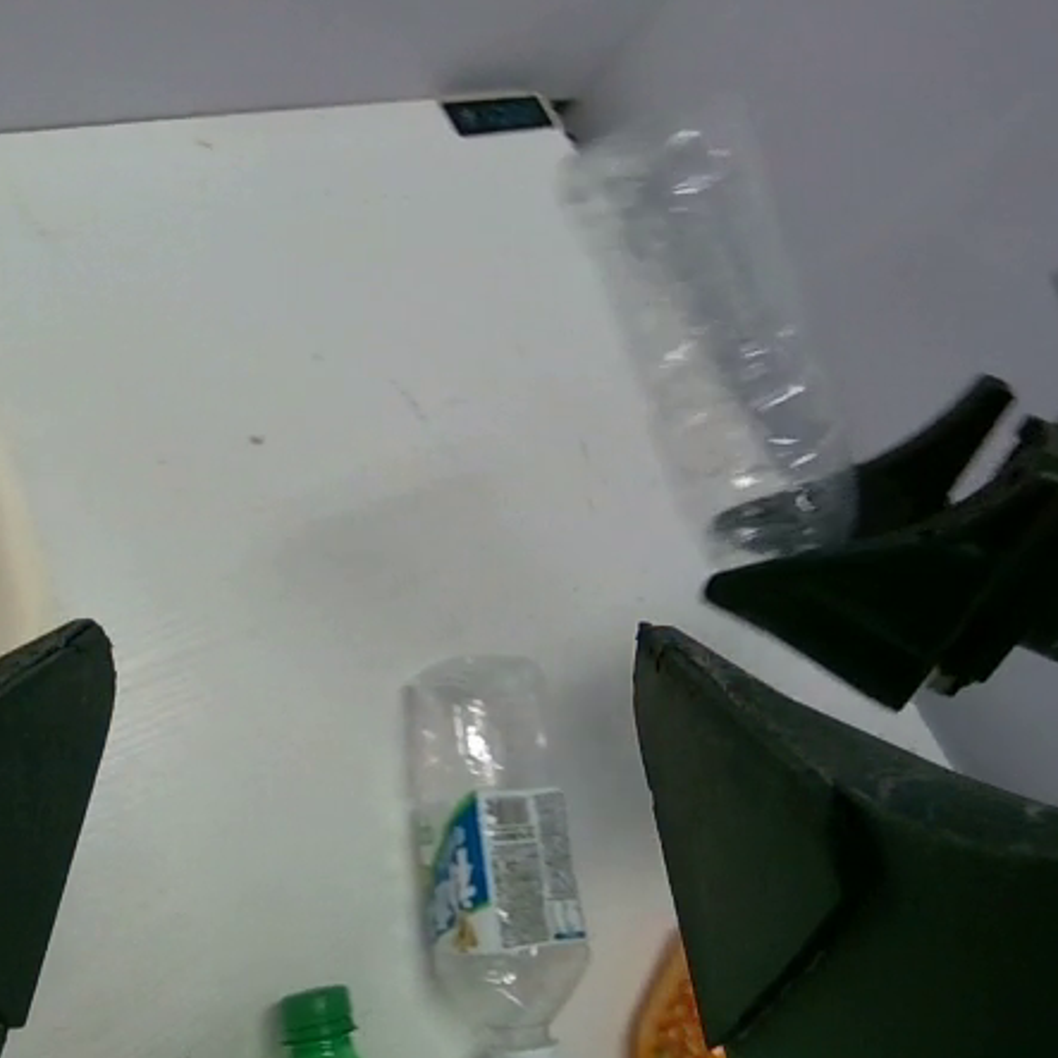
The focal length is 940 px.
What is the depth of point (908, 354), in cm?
68.2
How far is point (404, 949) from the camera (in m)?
0.455
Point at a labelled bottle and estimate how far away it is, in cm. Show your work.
Position in the image: (507, 937)
Opposite edges: (426, 891), (572, 867)
Apparent size = sqrt((572 - 426)^2 + (891 - 867)^2) = 148 px
Actual size ≈ 7.0 cm
Depth = focal length * actual size / apparent size = 940 * 7.0 / 148 = 44.5 cm
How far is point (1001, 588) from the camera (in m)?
0.302
